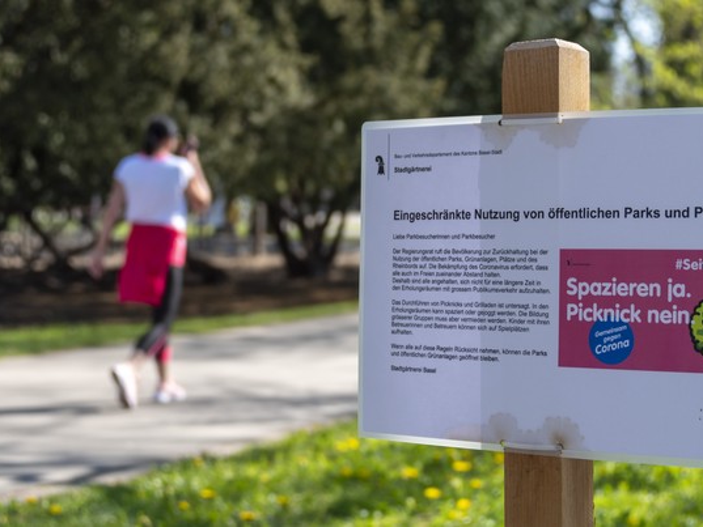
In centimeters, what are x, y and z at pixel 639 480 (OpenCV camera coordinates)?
(125, 95, 577)

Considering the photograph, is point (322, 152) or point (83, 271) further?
point (83, 271)

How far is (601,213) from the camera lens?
2.87 metres

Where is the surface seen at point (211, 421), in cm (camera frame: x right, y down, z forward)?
(-82, 92, 769)

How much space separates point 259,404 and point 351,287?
15.1m

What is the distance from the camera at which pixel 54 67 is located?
1401 centimetres

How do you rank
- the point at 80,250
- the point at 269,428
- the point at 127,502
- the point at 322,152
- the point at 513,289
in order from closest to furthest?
the point at 513,289 → the point at 127,502 → the point at 269,428 → the point at 322,152 → the point at 80,250

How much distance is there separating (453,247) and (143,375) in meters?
7.07

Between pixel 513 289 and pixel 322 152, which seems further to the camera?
pixel 322 152

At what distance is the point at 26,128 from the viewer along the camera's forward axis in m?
13.6

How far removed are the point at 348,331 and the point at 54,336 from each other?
3113 mm

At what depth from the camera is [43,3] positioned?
13979 mm

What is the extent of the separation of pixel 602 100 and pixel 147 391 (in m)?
4.20

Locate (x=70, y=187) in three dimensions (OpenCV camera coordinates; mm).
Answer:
(-3407, -919, 15962)

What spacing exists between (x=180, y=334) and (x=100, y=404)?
4.75 meters

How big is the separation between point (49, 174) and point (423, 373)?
1277cm

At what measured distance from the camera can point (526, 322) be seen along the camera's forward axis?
2.92 metres

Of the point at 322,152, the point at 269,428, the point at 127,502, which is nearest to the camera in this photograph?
the point at 127,502

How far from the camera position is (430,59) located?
2284 cm

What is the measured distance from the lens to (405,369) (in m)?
3.10

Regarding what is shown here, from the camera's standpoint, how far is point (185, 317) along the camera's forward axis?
1675cm

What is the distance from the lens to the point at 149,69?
14.9 m

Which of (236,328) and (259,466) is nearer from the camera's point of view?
(259,466)
